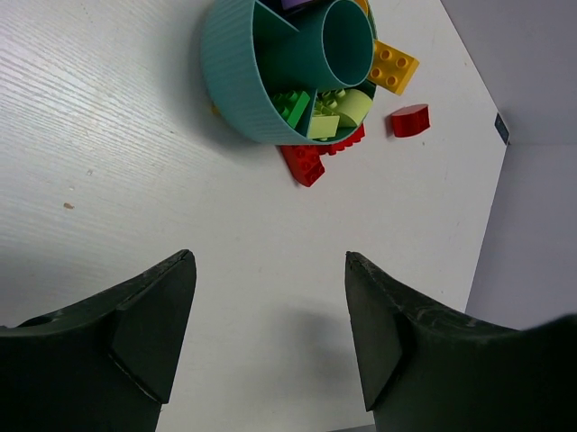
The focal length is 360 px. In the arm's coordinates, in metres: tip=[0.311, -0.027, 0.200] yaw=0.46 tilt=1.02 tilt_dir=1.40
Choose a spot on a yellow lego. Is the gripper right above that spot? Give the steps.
Yellow lego: at (393, 69)
Going straight down, the gripper lands at: (117, 219)
Offset right in the image ≈ 0.189 m
Offset up in the image ≈ 0.125 m
Image right, in the arm's axes = (cos(yaw), sin(yaw)) = (cos(0.46), sin(0.46)) = (0.896, 0.444)
Image up, in the arm's axes = (-sin(yaw), cos(yaw)) = (-0.444, 0.896)
Move = offset right × image right + offset up × image up = 0.189 × (0.896, 0.444) + 0.125 × (-0.444, 0.896) = (0.114, 0.196) m
Target = tip + move = (0.311, -0.027) + (0.114, 0.196) = (0.425, 0.169) m
Distance to move = √(0.114² + 0.196²) = 0.227 m
Lined up (within 0.02 m)? 0.227 ≥ 0.02, so no
